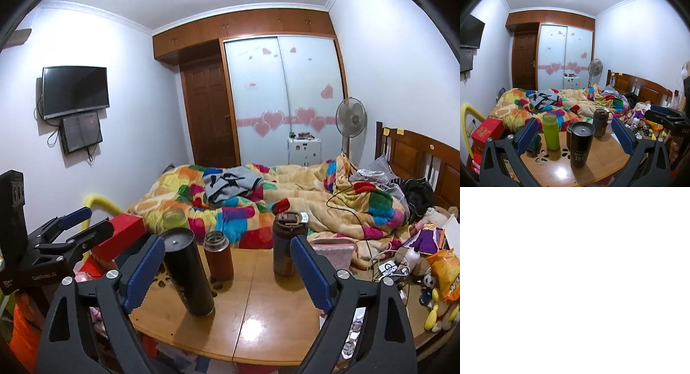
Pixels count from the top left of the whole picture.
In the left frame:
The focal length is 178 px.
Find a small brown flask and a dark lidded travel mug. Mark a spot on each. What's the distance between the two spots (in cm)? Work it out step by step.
Small brown flask: at (218, 256), depth ≈ 37.5 cm
Dark lidded travel mug: at (286, 244), depth ≈ 35.3 cm
Gap in the image plane ≈ 14.8 cm
Depth gap = 37.5 − 35.3 = 2.2 cm
Distance = √(gap in the image plane² + depth gap²) = √(14.8² + 2.2²) = 15.0 cm
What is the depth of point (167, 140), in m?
2.492
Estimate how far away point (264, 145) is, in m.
2.255
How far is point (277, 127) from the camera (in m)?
2.112
